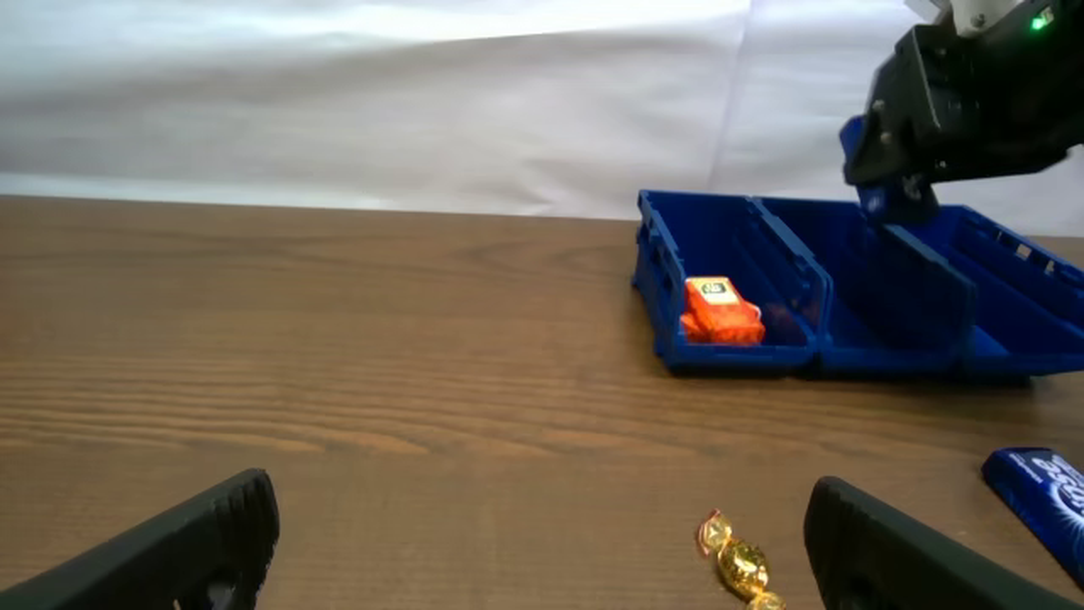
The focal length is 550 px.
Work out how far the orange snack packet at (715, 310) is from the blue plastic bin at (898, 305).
157 millimeters
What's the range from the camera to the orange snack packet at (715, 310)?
It's about 377 millimeters away.
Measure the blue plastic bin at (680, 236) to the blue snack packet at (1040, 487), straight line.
About 281 millimeters, straight-line.
